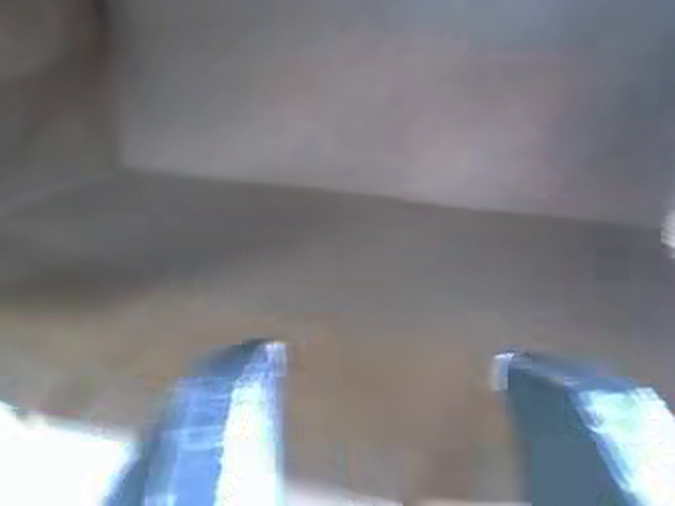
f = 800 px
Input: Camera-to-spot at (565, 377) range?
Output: approximately 8.4 centimetres
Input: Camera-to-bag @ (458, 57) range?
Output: approximately 21.4 centimetres
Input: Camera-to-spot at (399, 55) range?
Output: approximately 22.0 centimetres
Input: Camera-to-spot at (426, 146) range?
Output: approximately 23.5 centimetres
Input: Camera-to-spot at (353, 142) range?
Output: approximately 24.2 centimetres
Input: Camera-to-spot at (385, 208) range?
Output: approximately 24.4 centimetres
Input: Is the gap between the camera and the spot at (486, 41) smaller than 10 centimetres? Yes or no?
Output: no
